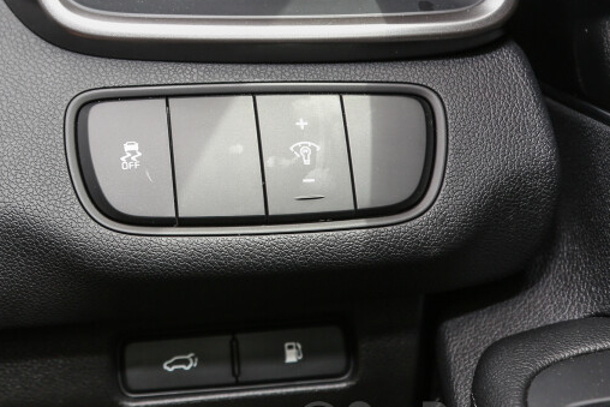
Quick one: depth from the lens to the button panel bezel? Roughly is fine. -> About 457 mm from the camera.
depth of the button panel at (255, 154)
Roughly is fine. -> The depth is 450 mm.
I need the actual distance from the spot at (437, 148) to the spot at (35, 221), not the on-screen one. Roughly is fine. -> Close to 125 mm.
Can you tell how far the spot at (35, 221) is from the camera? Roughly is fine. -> Looks like 445 mm.
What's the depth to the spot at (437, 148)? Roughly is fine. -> 467 mm, roughly.
